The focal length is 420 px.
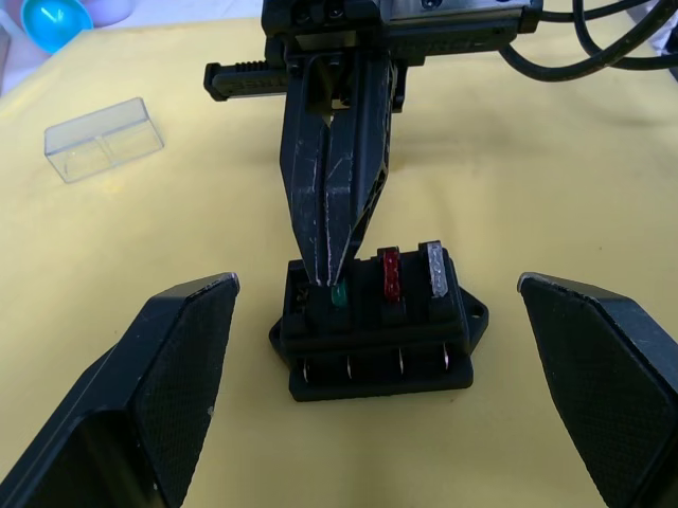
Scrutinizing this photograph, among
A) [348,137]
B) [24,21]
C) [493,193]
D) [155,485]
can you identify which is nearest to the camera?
[155,485]

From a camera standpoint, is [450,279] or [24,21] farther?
[24,21]

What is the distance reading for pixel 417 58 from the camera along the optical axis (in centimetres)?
14.2

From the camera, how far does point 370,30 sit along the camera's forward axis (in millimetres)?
127

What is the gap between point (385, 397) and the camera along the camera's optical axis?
5.82 inches

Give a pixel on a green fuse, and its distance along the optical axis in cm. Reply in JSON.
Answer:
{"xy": [339, 295], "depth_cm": 13.9}

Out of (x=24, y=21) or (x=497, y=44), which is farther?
(x=24, y=21)

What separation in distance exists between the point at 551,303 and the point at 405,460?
7.4 cm

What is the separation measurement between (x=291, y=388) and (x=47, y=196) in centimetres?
21.8

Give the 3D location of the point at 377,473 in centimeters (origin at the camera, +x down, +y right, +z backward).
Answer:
(7.0, 1.2, -13.1)

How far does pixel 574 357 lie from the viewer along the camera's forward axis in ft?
0.261

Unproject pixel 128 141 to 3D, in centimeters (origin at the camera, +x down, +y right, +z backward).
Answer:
(-7.6, -14.4, -28.3)

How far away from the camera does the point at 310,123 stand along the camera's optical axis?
0.433 feet

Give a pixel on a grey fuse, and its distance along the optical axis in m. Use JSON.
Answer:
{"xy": [434, 271], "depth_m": 0.138}

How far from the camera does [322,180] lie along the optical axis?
12.8 centimetres

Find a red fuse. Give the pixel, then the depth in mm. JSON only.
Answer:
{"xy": [391, 273], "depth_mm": 137}

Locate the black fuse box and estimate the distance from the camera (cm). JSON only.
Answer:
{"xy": [375, 339], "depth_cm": 13.6}

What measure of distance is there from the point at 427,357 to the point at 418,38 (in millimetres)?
104

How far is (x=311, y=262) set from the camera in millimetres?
126

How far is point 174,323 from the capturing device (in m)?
0.070

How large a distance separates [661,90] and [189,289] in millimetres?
280
